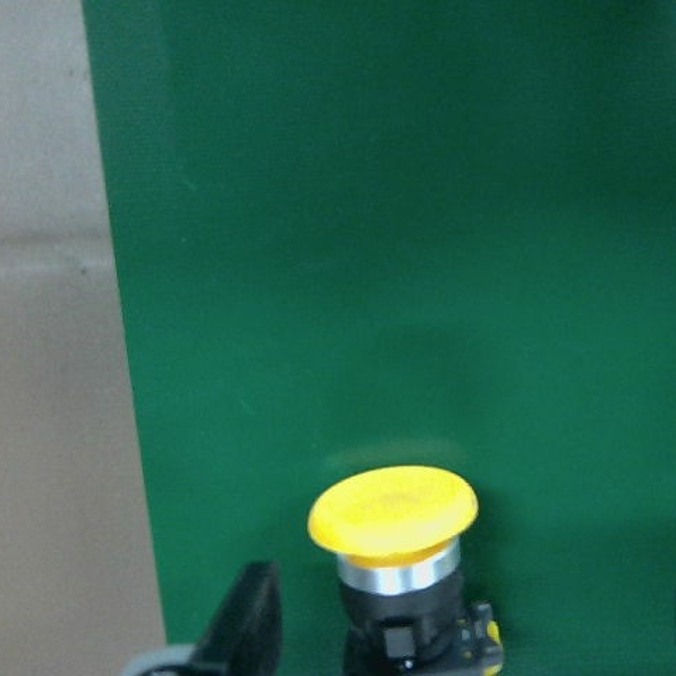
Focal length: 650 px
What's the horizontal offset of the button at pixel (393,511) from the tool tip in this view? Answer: left by 2.0 cm
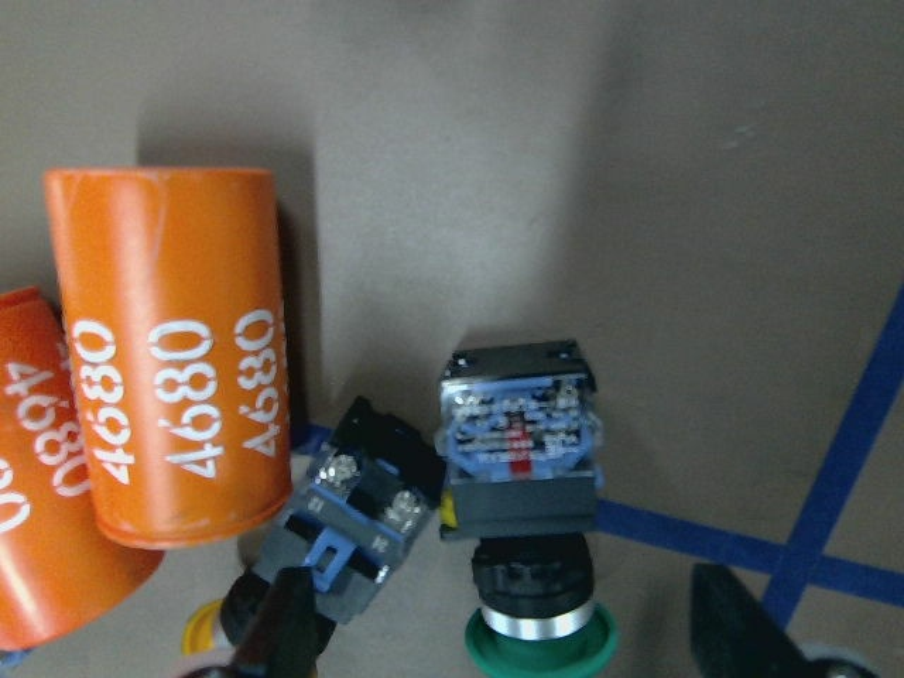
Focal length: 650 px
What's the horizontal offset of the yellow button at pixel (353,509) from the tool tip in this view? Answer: left by 3.5 cm
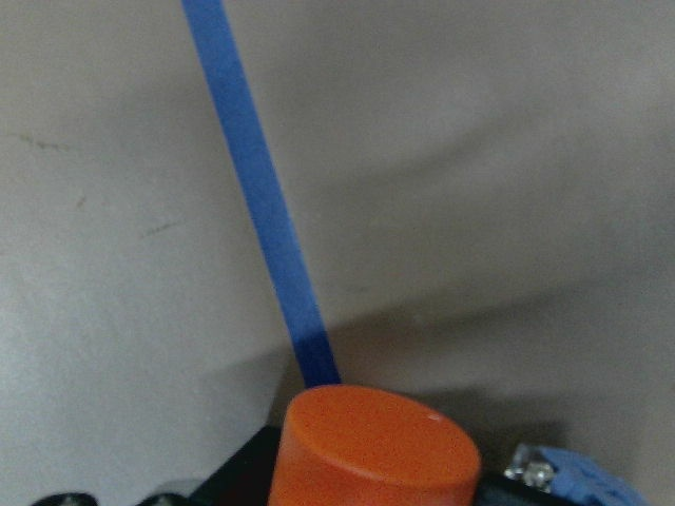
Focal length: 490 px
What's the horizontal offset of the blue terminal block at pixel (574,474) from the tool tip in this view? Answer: right by 5.0 cm
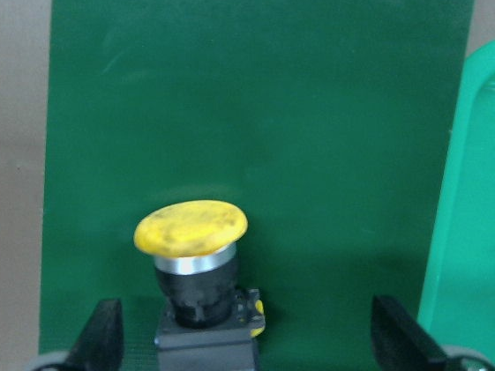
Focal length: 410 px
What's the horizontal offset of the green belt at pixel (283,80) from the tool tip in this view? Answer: right by 1.3 cm
